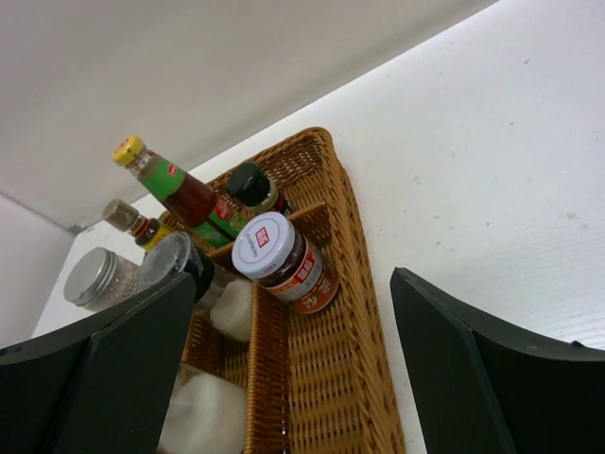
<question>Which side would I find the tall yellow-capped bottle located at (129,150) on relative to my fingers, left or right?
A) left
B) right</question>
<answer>A</answer>
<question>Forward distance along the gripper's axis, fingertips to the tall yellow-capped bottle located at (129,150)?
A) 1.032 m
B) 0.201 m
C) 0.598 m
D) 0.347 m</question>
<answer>B</answer>
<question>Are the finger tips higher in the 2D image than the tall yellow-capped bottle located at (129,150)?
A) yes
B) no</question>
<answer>B</answer>
